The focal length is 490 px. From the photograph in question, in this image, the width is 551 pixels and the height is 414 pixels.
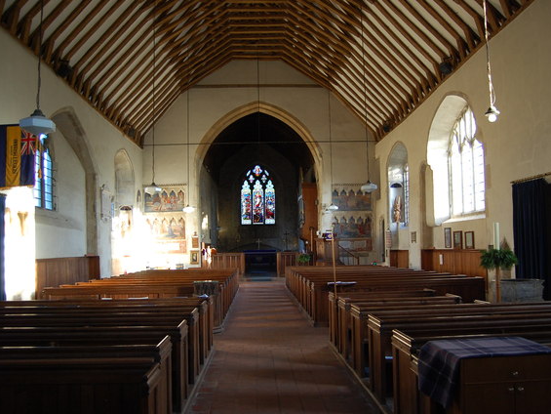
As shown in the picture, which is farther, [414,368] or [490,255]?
[490,255]

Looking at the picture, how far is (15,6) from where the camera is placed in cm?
865

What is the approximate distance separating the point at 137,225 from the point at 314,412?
14943 mm

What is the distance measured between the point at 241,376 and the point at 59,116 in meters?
9.43

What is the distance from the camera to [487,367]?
8.08ft

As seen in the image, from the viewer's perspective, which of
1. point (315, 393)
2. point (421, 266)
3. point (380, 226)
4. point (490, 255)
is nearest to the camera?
point (315, 393)

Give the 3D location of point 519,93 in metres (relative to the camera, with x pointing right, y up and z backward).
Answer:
(4.36, 2.03, -8.72)

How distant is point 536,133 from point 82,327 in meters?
7.67

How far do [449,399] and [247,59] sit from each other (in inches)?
708

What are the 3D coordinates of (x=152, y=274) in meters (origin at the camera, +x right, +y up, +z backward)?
(-2.95, -1.62, -11.68)

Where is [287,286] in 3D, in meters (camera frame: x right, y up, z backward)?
(0.35, -2.39, -14.68)

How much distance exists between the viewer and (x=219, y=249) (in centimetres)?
2923

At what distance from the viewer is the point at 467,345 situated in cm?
273

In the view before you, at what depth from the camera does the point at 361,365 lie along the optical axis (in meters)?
4.73

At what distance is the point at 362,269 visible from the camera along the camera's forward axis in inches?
471

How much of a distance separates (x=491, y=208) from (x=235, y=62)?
1235 cm

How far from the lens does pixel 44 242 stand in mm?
11213

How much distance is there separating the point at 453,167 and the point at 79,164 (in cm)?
1034

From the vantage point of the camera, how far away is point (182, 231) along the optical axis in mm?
18590

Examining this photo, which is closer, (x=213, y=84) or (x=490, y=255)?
(x=490, y=255)

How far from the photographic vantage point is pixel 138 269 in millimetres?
17761

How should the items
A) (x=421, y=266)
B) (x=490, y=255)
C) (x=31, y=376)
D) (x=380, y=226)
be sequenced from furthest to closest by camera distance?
1. (x=380, y=226)
2. (x=421, y=266)
3. (x=490, y=255)
4. (x=31, y=376)
